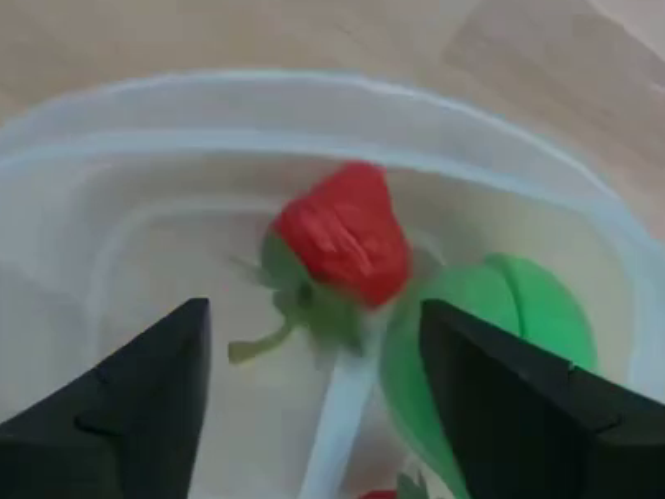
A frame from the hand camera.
I'd like to know which is nearer the camera: the point at x=104, y=35 or the point at x=637, y=264.

the point at x=104, y=35

Which is nearest the camera out of the point at x=213, y=430 and the point at x=550, y=22?

the point at x=550, y=22

If I drew a straight line from the point at x=637, y=338 to the point at x=104, y=35, how long would it be?

18.1 centimetres

What depth would a depth sensor at the camera report for the point at x=637, y=338?

18.0 centimetres

Work out how far the point at x=522, y=124 is from the camera's viewpoint.

14.9 centimetres

Can you tell how far the point at x=598, y=66 is from the camera?

14.6 centimetres

